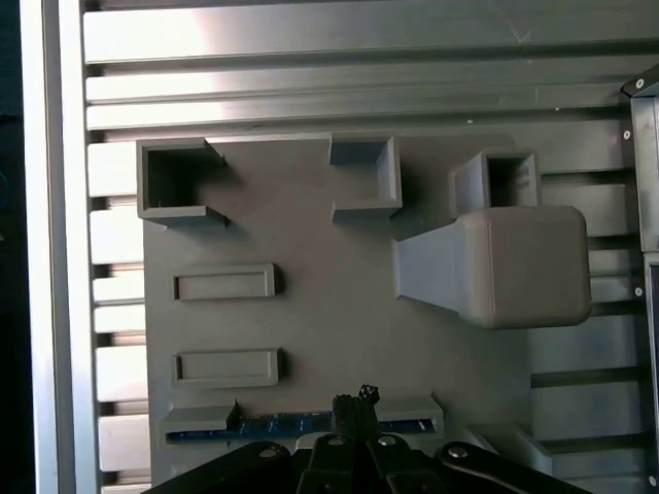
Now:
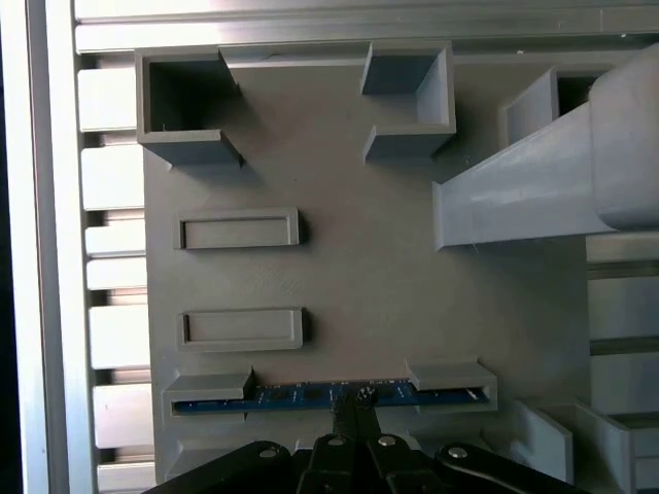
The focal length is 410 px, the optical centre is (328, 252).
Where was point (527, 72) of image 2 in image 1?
[473, 143]
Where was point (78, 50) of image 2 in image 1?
[89, 127]
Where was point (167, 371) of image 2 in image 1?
[162, 404]
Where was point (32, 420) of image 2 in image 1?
[45, 446]
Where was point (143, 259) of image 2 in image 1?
[143, 307]
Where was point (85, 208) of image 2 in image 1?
[93, 262]
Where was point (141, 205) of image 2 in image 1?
[141, 260]
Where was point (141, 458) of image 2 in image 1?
[140, 480]
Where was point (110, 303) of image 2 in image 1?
[114, 343]
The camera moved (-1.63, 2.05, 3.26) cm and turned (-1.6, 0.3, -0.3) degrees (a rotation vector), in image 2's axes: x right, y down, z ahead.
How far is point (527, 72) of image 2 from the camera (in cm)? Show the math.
Same point in image 1: (473, 143)
Lens distortion: small
Corrected for the turn = (473, 143) rotated by (1.6, -0.3, 0.3) degrees = (472, 132)
Parallax in y = 132 − 72 = 60 px
Pixels from centre = 132 − 252 = -120 px
Depth = (focal length × move down − pixels from centre × move ahead) ÷ parallax = (410 × 2.05 − (-120) × 3.26) ÷ 60 = (840.5 − (-391.2)) ÷ 60 = 1231.7 ÷ 60 = 20.5 cm
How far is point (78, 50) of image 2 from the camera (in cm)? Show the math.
Same point in image 1: (89, 127)
Lens distortion: small
Corrected for the turn = (89, 127) rotated by (1.6, -0.3, 0.3) degrees = (85, 113)
Parallax in y = 113 − 50 = 63 px
Pixels from centre = 113 − 252 = -139 px
Depth = (focal length × move down − pixels from centre × move ahead) ÷ parallax = (410 × 2.05 − (-139) × 3.26) ÷ 63 = (840.5 − (-453.14)) ÷ 63 = 1293.64 ÷ 63 = 20.5 cm
